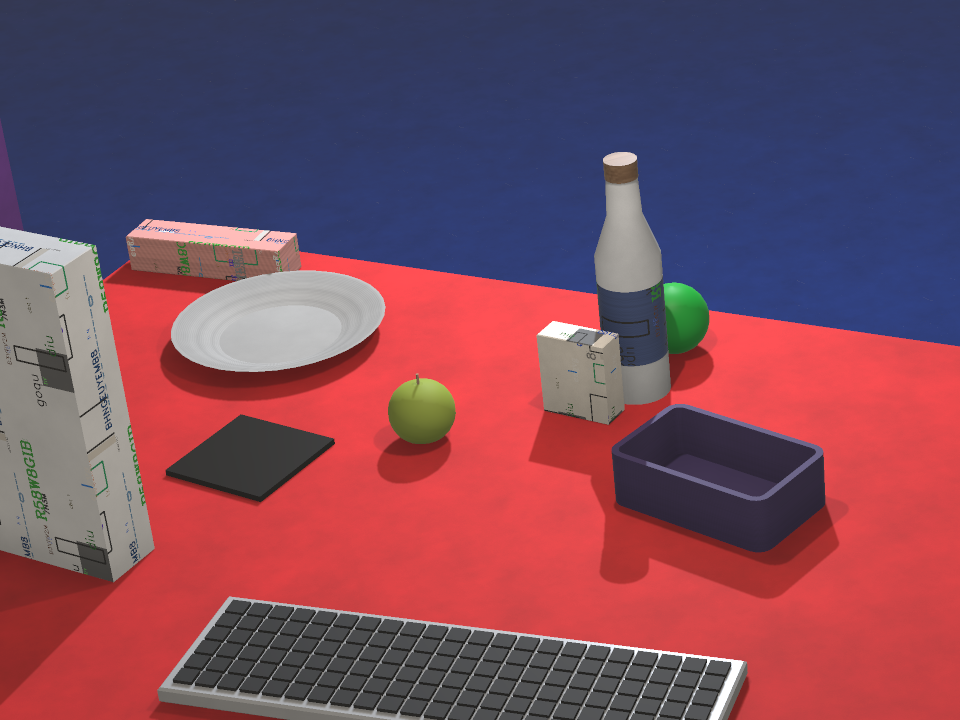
### Depth of the box @ (581, 372) from the viewer? Answer in feet.
Looks like 7.2 feet.

### Report the depth value at the tray @ (719, 477). Answer in feet.
The depth is 6.9 feet.

### Distance, the bottle @ (632, 285) to the tray @ (719, 477)? Answer in feet.
0.6 feet or so.

### Looking at this photo, would you say the bottle @ (632, 285) is nearer to the camera than the spot at (331, 252)? Answer yes or no.
Yes

### Depth comparison between the spot at (673, 630) and the spot at (602, 192): which is farther?
I think the spot at (602, 192).

### Estimate depth: the spot at (749, 613). Answer in feet.
About 6.3 feet from the camera.

